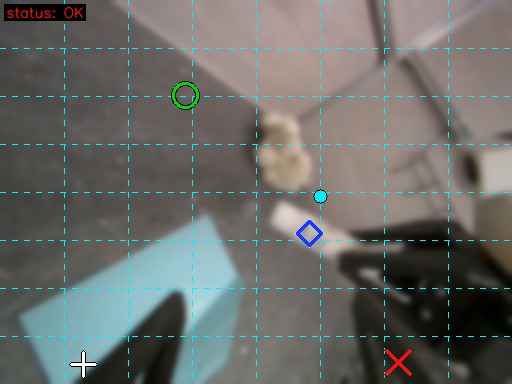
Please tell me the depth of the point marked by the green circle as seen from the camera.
43.6 centimetres, roughly.
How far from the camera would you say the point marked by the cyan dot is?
81.5 centimetres, roughly.
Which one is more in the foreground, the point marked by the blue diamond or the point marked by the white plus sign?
Closer: the point marked by the blue diamond
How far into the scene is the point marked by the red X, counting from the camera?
Approximately 6.1 centimetres.
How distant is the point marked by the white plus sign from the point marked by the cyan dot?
Looks like 74.3 centimetres.
